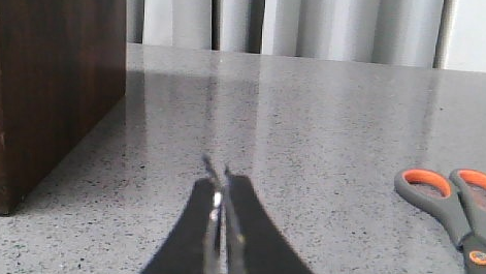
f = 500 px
Q1. How far is the scissors at (x=467, y=220) from where the fingertips are (meters)?
A1. Something like 0.277 m.

